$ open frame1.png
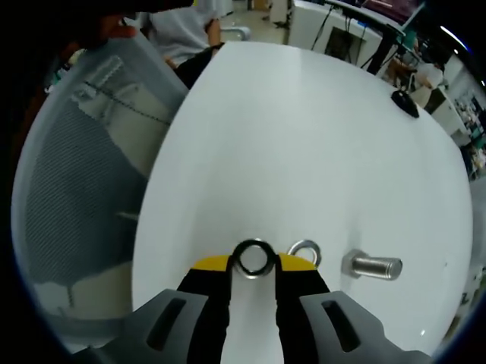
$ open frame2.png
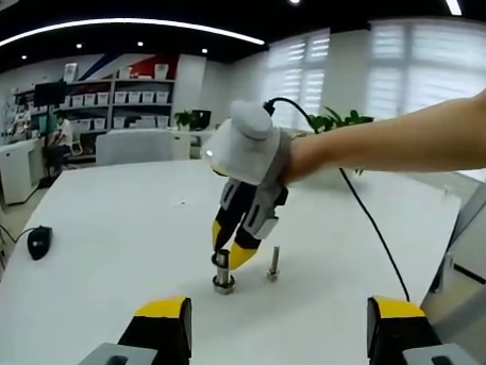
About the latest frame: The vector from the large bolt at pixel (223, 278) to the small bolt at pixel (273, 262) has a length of 9 centimeters.
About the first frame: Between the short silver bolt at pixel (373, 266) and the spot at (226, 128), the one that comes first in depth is the short silver bolt at pixel (373, 266).
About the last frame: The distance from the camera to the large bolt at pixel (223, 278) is 30 centimeters.
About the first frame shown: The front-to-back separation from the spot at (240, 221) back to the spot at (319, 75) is 7 centimeters.
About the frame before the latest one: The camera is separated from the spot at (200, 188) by 16 centimeters.
